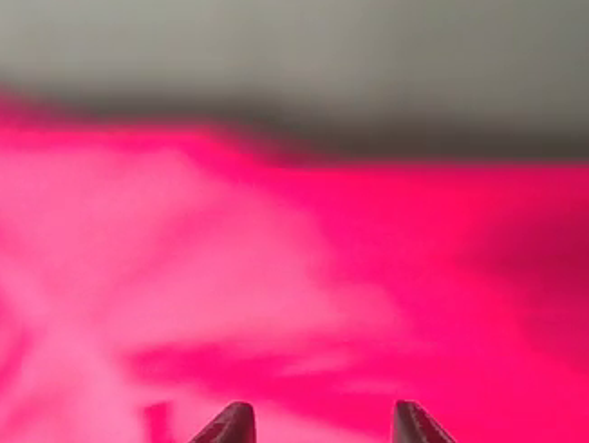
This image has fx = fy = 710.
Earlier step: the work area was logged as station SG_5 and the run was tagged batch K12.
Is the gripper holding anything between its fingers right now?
Nothing visible between the fingertips
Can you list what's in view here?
Bright pink cloth, greyish background, two dark gripper fingertips
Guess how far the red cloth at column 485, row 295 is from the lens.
6.0in
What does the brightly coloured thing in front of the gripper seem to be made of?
Fabric, by the look of it
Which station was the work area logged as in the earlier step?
SG_5
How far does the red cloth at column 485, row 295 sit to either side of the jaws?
right: 1.4in
